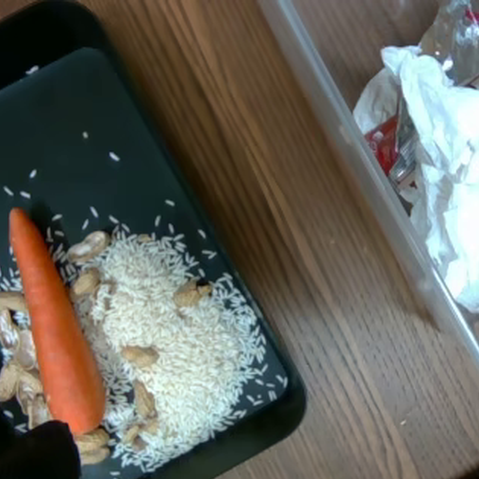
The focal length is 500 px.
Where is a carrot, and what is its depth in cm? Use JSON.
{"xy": [66, 362], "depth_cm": 28.1}
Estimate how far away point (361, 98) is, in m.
0.301
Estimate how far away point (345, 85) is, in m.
0.307
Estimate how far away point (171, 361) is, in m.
0.302
